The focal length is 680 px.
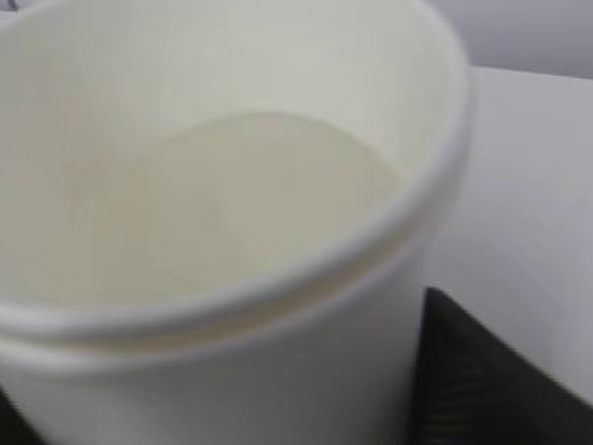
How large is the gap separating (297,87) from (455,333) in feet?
0.152

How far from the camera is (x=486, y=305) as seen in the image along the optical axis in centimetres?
20.8

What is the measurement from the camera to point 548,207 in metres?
0.228

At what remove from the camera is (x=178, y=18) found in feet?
0.366

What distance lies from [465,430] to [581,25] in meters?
0.215

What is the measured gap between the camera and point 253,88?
0.118m

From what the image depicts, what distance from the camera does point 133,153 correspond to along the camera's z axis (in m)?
0.123

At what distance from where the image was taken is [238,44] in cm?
11.3

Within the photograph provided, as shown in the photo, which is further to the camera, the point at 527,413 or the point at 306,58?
the point at 306,58

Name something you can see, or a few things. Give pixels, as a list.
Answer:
- cup (171,212)

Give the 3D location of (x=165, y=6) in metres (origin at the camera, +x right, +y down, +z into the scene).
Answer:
(-0.021, -0.036, 0.110)

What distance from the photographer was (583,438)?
0.258 feet

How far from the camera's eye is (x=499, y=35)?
0.286m

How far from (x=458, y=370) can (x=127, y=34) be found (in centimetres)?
7.4

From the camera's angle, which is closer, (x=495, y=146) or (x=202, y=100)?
(x=202, y=100)

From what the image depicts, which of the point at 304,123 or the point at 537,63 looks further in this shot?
the point at 537,63

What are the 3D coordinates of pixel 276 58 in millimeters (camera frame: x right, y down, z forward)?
(-3, -27, 113)

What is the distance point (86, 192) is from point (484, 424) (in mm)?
75
